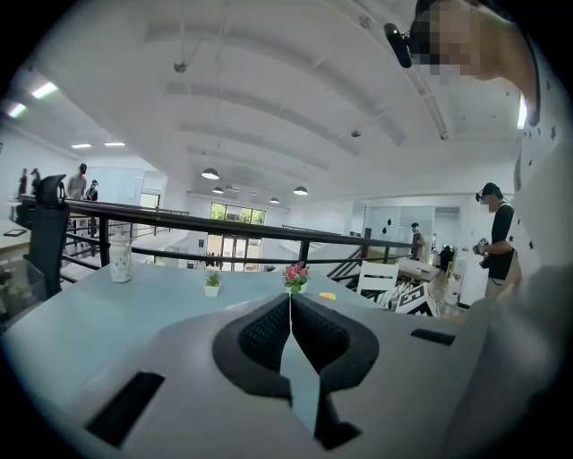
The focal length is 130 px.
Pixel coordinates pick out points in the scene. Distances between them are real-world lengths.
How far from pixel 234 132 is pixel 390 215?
6.11 metres

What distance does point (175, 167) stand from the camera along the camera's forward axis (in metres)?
4.26

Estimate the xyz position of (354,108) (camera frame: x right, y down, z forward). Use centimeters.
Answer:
(139.8, -250.1, 213.5)

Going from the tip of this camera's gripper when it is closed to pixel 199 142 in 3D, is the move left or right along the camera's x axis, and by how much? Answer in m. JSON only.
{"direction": "left", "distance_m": 2.939}

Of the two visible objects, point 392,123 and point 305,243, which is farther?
point 392,123

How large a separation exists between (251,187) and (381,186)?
213.06 inches

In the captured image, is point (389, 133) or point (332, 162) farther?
point (332, 162)

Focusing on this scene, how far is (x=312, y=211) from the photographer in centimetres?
588.8

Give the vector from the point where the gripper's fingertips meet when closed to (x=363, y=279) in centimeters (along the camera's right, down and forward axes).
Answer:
(60.8, 36.4, 86.2)

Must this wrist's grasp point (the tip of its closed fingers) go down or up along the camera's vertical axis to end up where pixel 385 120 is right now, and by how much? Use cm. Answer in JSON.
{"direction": "up", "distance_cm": 237.9}

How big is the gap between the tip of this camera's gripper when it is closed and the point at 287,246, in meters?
6.38

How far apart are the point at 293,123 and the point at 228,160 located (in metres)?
2.91

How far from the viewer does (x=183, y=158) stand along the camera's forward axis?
4.21 metres

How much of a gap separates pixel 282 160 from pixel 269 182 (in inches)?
69.09

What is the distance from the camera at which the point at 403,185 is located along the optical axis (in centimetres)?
282.9

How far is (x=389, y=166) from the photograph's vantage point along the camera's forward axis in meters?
3.18

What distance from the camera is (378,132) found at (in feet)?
8.43

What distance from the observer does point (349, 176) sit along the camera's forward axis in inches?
174.14

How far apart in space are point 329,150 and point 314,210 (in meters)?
2.57

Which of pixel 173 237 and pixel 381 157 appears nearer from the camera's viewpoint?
pixel 381 157

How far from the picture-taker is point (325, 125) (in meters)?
2.91

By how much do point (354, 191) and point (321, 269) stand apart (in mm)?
2924

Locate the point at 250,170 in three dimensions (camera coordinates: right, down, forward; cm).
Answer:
(-161.8, -246.5, 550.5)

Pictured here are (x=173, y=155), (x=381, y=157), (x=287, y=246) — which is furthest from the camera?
(x=287, y=246)

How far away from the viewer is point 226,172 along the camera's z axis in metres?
5.50

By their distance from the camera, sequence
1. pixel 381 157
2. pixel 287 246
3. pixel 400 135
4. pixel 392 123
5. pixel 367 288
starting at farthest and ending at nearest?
pixel 287 246
pixel 381 157
pixel 400 135
pixel 392 123
pixel 367 288

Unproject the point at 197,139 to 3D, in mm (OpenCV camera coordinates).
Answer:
(-2881, -2822, 3405)
